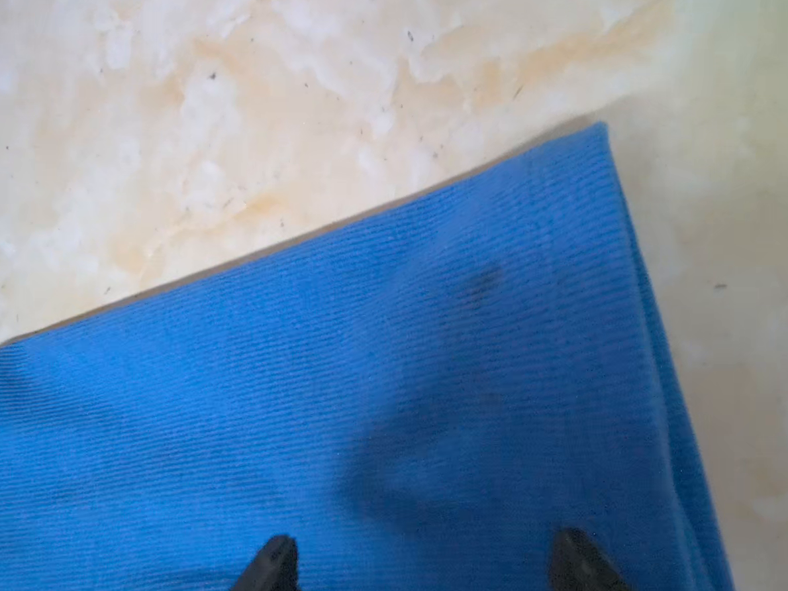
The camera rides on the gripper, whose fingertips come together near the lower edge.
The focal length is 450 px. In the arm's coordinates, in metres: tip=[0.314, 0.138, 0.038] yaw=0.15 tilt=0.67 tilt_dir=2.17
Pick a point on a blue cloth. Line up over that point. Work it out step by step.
Blue cloth: pixel (410, 395)
Going straight down, the gripper lands at: (440, 542)
Error right in the image ≈ -0.007 m
Error up in the image ≈ 0.033 m
Image right, in the arm's axes = (cos(yaw), sin(yaw)) = (cos(0.15), sin(0.15)) = (0.989, 0.149)
Image up, in the arm's axes = (-sin(yaw), cos(yaw)) = (-0.149, 0.989)
Move = error right * image right + error up * image up = -0.007 * (0.989, 0.149) + 0.033 * (-0.149, 0.989) = (-0.012, 0.032) m
Goal = tip + move = (0.314, 0.138) + (-0.012, 0.032) = (0.302, 0.170) m
Distance to move = sqrt((-0.012)^2 + 0.032^2) = 0.034 m
Already lined up (within 0.02 m)? 0.034 >= 0.02, so no
